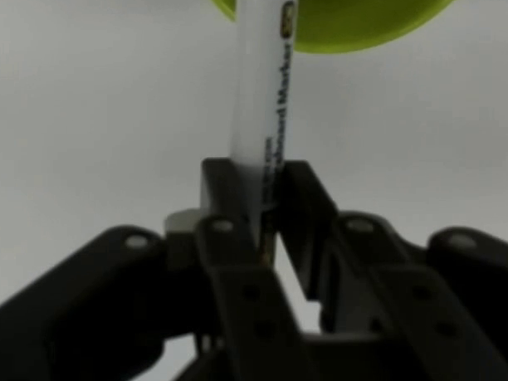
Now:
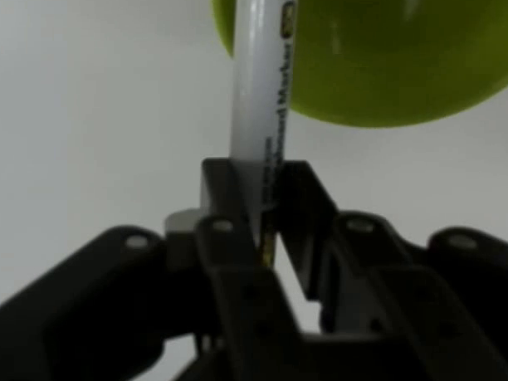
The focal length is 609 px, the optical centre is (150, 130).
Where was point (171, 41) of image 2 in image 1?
[128, 17]
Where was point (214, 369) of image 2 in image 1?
on the gripper
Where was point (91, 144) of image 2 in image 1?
[41, 131]
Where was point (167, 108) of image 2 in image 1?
[120, 89]
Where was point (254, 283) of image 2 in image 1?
on the gripper
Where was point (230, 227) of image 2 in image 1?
on the gripper
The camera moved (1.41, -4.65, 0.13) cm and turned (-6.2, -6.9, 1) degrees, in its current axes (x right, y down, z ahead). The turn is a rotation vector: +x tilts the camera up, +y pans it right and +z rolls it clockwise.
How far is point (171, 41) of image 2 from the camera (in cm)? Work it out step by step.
Same point in image 1: (128, 17)
Lens distortion: small
Corrected for the turn = (128, 17) rotated by (6.2, 6.9, -1) degrees = (199, -54)
Parallax in y = -54 - 41 = -95 px
Pixels from centre = -54 - 130 = -184 px
Depth = (focal length × move down - pixels from centre × move ahead) / parallax = (609 × (-4.65) - (-184) × 0.13) / (-95) = (-2831.85 - (-23.92)) / (-95) = -2807.93 / (-95) = 29.6 cm
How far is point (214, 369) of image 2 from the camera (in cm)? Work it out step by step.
Same point in image 1: it moves with the camera, so can't triangulate
Depth by eye ≈ 8.9 cm
